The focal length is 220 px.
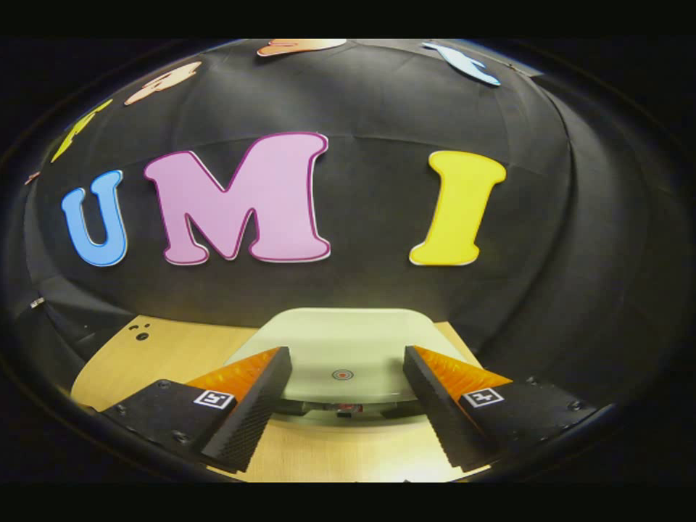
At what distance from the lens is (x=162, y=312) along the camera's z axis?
1.679 ft

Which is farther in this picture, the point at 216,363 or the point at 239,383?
the point at 216,363

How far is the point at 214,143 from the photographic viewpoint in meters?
0.272

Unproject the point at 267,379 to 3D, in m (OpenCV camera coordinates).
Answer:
(-0.042, 0.069, 0.092)

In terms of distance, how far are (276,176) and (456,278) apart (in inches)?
18.10

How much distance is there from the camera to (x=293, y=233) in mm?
397

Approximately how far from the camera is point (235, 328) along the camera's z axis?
595 millimetres

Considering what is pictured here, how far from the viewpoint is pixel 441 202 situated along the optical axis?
37.3 cm

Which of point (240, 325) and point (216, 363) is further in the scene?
point (240, 325)

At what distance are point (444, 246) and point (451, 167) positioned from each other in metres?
0.192

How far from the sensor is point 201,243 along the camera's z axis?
38.7 centimetres

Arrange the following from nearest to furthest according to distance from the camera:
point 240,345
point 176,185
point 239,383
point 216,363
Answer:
point 239,383, point 176,185, point 216,363, point 240,345

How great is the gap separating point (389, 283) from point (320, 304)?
0.172 meters

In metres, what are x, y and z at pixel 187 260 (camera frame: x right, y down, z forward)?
(-0.375, -0.011, 0.406)

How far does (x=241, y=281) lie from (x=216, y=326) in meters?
0.294

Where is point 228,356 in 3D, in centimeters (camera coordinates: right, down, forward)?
(-33.0, 29.0, 47.9)

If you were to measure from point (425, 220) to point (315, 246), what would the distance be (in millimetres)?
217

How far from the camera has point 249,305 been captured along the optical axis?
0.502 meters

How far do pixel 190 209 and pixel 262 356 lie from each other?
390 mm

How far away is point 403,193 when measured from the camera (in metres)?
0.365

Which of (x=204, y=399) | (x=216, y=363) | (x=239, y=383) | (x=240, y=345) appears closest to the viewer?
(x=204, y=399)

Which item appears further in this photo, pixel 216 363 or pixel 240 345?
pixel 240 345

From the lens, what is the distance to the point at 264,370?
10.2 centimetres
